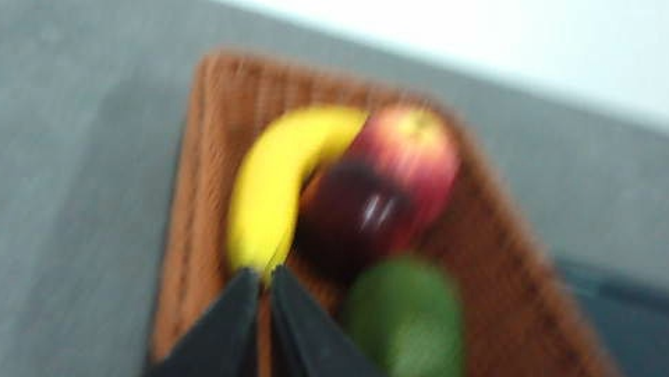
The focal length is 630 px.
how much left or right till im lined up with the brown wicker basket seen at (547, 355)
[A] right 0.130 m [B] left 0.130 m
[A] right 0.130 m

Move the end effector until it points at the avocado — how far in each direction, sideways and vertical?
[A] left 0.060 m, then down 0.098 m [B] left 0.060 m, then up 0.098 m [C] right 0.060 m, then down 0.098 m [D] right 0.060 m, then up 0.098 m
[C] right 0.060 m, then down 0.098 m

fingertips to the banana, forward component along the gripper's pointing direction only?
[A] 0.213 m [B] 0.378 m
[A] 0.213 m

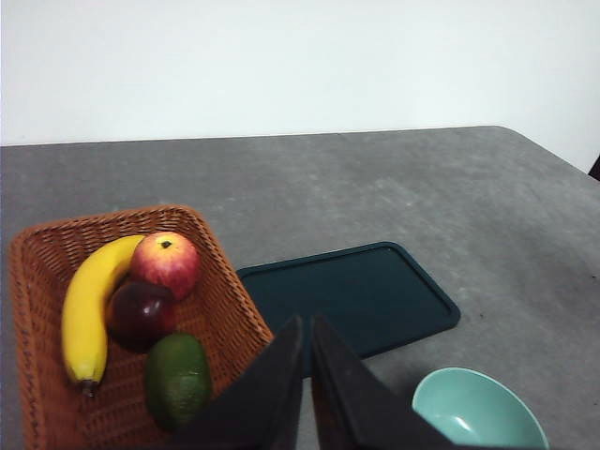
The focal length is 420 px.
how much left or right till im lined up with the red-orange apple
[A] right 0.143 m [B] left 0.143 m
[B] left 0.143 m

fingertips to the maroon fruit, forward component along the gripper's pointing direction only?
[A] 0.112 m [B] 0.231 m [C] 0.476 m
[B] 0.231 m

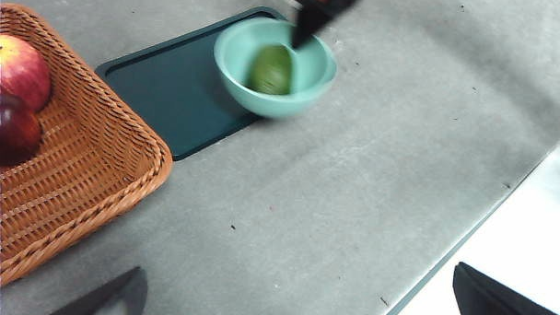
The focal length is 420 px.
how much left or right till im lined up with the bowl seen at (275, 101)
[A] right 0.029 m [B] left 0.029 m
[B] left 0.029 m

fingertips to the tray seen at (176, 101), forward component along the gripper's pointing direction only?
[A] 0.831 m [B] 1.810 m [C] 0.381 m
[C] 0.381 m

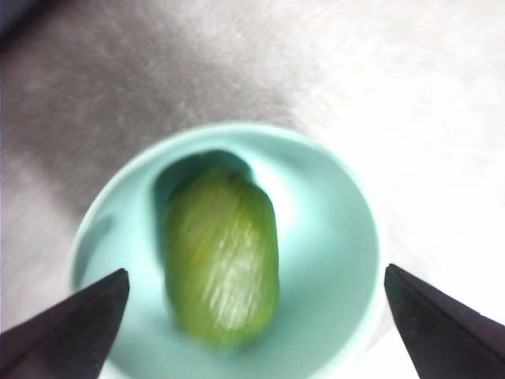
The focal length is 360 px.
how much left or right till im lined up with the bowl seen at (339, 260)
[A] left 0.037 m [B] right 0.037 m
[B] right 0.037 m

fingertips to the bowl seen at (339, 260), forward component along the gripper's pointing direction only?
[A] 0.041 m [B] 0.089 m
[A] 0.041 m

